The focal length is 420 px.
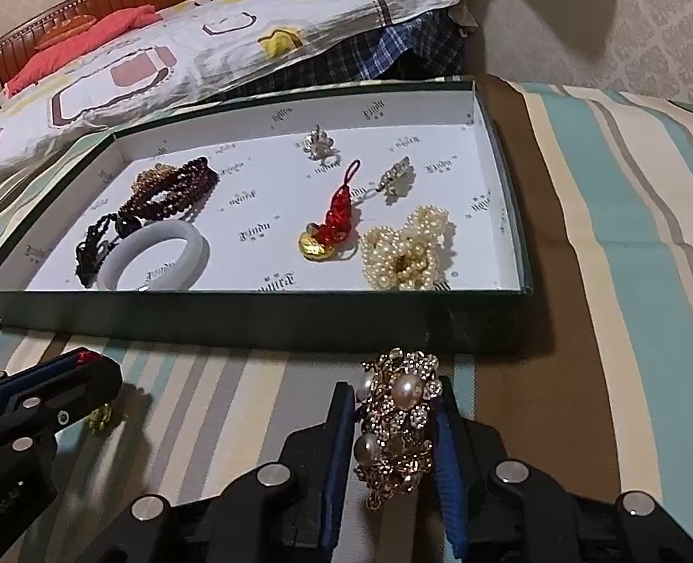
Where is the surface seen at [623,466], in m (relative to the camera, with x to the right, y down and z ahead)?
(0.090, 0.062, 0.107)

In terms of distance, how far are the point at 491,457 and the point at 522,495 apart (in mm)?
16

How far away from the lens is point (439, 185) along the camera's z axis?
237mm

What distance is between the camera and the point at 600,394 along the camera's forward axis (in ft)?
0.42

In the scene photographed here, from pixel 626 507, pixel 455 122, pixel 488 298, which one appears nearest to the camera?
pixel 626 507

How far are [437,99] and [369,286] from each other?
0.573 ft

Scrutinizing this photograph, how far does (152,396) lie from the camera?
16.4 cm

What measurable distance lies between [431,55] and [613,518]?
0.96 metres

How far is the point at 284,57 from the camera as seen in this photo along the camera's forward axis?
703 millimetres

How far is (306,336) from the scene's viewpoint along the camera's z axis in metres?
0.16

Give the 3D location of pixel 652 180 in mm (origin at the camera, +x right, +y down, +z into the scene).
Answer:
(199, -69, 217)

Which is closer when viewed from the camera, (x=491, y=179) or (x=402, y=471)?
(x=402, y=471)

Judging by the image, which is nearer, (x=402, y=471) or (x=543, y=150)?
(x=402, y=471)

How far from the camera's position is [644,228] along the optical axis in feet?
0.61

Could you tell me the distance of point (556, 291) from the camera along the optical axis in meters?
0.17

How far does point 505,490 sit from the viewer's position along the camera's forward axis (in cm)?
6.9

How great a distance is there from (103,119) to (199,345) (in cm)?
60.8

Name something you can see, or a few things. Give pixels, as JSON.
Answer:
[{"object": "gold flower-and-pearl bracelet", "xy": [399, 425]}]
